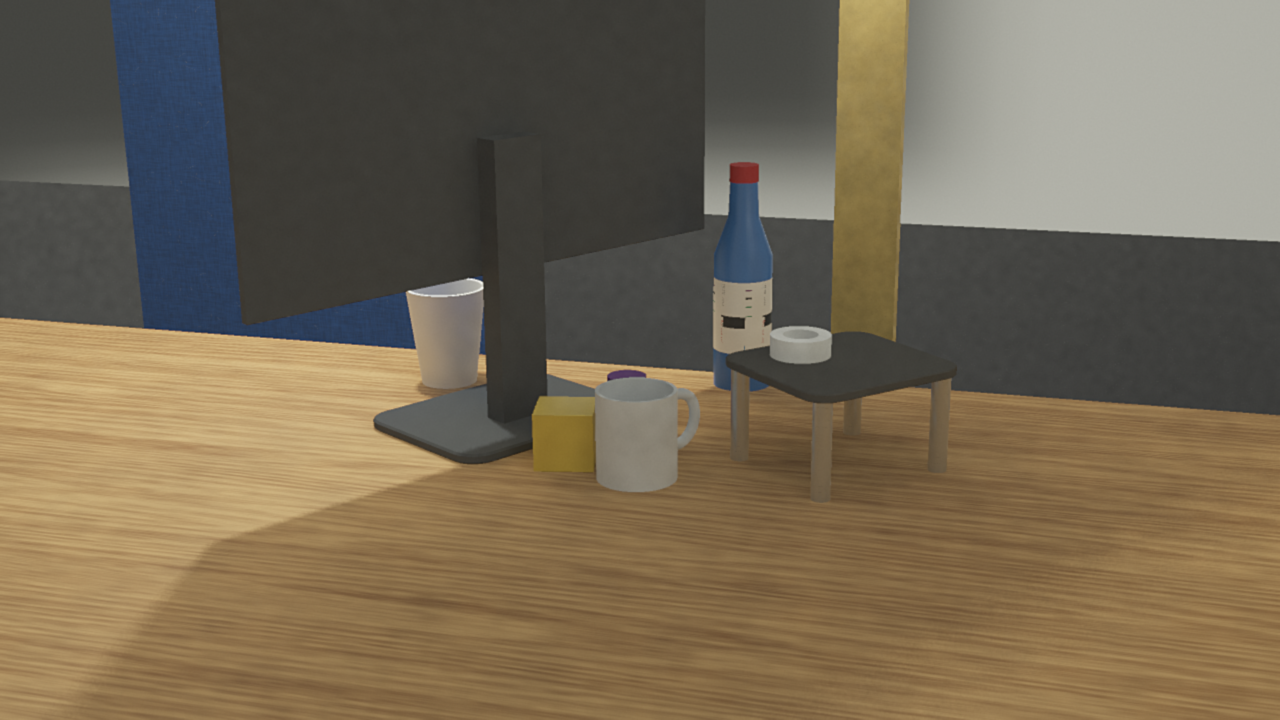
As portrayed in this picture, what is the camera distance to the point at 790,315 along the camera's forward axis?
4.624 metres

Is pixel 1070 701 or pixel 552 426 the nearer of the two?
pixel 1070 701

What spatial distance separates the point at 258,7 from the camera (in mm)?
1229

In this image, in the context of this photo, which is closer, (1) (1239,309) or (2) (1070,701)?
(2) (1070,701)

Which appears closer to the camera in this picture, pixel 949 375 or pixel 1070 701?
pixel 1070 701

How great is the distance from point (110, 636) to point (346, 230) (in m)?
0.418

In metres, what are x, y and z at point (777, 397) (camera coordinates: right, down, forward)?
(0.140, 0.038, 1.567)

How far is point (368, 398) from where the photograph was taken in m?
1.576

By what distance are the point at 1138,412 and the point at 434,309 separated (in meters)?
0.710

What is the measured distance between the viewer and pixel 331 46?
1.282 meters

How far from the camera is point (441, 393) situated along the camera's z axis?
1590mm

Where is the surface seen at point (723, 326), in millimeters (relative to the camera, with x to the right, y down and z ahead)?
(86, -34, 1575)

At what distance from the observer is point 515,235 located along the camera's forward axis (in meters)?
1.427

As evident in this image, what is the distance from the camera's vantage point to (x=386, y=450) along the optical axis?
4.674 feet

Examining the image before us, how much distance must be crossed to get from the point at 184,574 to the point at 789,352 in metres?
0.537

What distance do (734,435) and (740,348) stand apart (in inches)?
8.13

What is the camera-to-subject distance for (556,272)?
5.191 metres

